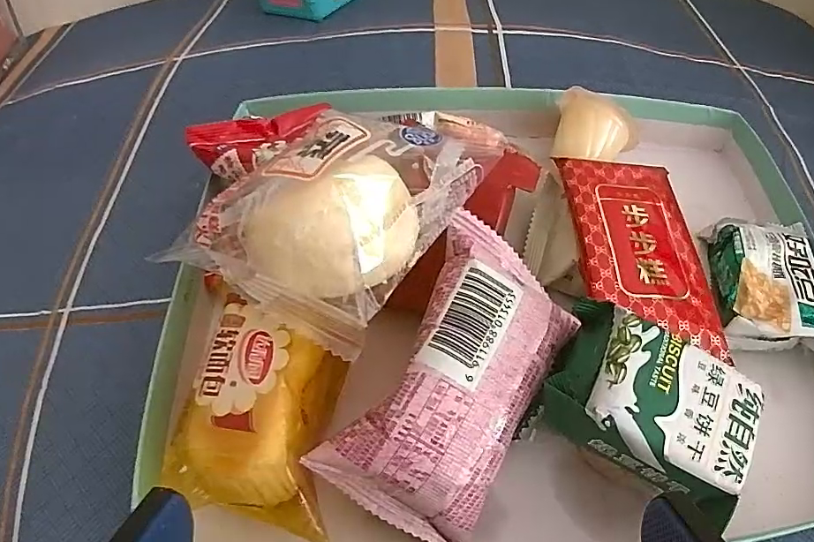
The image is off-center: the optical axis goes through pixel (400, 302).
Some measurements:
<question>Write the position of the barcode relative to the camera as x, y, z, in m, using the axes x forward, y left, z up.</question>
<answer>(0.168, -0.019, 0.005)</answer>
